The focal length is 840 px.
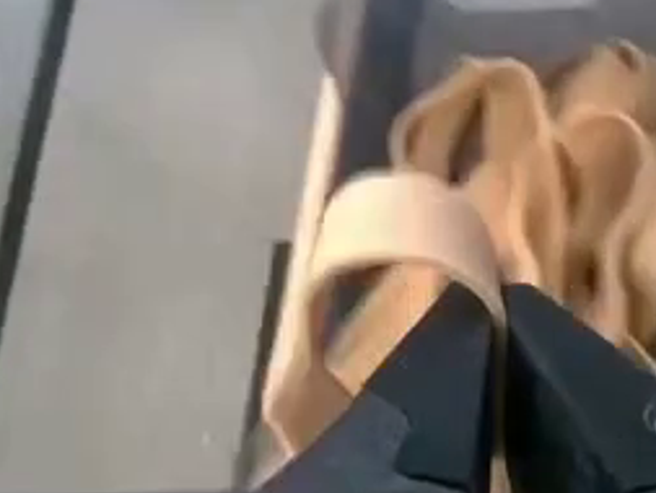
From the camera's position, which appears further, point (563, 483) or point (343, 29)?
point (343, 29)

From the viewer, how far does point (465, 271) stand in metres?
0.102

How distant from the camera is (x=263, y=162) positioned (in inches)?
57.91

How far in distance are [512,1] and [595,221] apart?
0.082 metres

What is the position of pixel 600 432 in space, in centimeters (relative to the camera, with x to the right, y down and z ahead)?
(2.2, 1.5, 6.7)

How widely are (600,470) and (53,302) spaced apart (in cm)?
171.2

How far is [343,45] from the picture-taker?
0.313 meters

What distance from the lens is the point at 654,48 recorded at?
0.264m

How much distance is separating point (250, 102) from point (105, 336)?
50.3 cm

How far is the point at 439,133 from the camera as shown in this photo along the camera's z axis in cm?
29.1

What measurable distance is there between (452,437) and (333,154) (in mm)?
293

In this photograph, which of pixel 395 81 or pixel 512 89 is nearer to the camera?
pixel 512 89

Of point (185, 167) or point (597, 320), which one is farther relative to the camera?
point (185, 167)

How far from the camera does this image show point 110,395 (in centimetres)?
156.4

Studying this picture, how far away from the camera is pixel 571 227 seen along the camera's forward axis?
0.859 feet

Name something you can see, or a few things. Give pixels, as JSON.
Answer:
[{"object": "tan rubber band", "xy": [395, 234]}]

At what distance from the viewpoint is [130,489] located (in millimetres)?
1498

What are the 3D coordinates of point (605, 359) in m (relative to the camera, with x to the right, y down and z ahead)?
(0.027, 0.011, 0.080)
